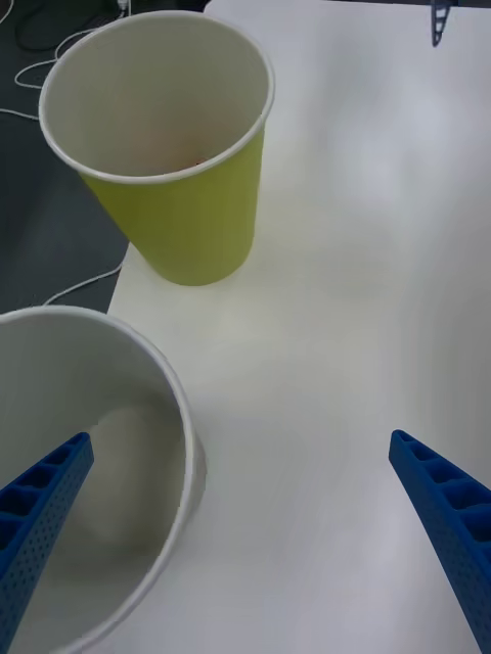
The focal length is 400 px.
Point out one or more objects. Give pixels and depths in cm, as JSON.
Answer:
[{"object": "green bin", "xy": [173, 154], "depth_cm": 50.9}]

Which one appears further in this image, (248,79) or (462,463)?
(462,463)

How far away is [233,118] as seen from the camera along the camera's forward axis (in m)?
0.449

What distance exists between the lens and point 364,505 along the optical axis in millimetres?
444

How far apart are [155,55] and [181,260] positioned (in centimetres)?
20.9

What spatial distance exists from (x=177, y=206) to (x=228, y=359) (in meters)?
0.224

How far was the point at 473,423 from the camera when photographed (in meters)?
0.471

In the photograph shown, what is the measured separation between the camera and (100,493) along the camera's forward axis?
45.1 centimetres

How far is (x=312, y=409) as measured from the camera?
48.6 centimetres

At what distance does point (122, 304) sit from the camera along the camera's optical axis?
55.1 cm

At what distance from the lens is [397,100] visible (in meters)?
0.669

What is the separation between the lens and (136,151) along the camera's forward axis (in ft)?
1.574

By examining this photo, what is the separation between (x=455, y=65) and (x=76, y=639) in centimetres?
91.3

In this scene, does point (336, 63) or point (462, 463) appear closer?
point (462, 463)

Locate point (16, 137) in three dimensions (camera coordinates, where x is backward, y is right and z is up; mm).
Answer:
(-1786, -1019, 862)

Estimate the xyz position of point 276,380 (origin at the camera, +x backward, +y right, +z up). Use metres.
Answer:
(-0.501, 0.041, -0.064)

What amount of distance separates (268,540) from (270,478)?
0.063m

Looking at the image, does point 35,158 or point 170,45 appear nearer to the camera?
point 170,45
